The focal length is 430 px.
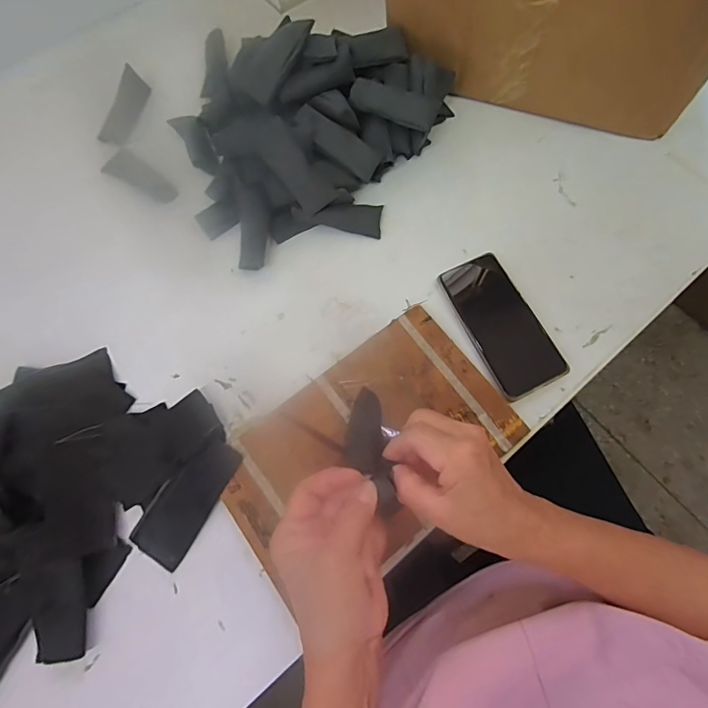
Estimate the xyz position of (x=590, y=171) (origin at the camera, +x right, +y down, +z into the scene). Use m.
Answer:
(0.304, -0.235, 0.504)

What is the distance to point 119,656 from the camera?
1.405 ft

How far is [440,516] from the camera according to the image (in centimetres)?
29.2

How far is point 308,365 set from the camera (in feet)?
1.572

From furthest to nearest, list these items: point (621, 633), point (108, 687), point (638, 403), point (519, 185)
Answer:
point (638, 403) > point (519, 185) > point (108, 687) > point (621, 633)

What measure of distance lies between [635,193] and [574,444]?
32.9 cm

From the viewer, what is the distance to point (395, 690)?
1.107 ft

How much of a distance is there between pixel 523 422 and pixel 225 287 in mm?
367

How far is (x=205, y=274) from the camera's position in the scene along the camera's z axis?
0.532m

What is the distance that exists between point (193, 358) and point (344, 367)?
17.0 centimetres

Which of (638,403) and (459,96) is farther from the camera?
(638,403)

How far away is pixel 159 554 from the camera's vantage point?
44.5 cm

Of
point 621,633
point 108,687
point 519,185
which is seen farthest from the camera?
point 519,185

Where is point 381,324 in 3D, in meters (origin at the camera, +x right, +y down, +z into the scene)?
(0.034, -0.035, 0.474)

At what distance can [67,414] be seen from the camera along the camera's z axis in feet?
1.583

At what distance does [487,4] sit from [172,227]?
0.456 metres

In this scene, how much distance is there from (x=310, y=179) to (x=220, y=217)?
13.0 centimetres

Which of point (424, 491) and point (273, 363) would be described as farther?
point (273, 363)

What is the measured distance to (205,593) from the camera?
42.9cm

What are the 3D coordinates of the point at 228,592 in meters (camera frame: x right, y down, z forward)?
(-0.109, 0.213, 0.425)

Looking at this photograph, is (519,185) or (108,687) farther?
(519,185)

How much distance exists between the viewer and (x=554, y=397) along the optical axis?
1.429 ft

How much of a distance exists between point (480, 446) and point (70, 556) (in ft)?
1.265
